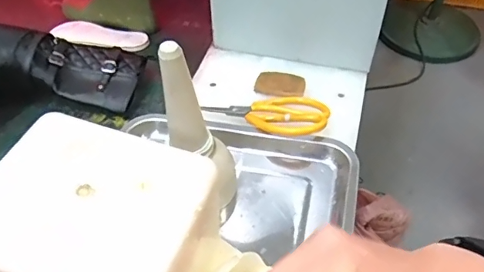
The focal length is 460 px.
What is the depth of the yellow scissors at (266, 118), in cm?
59.1
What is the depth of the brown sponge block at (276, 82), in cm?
64.6
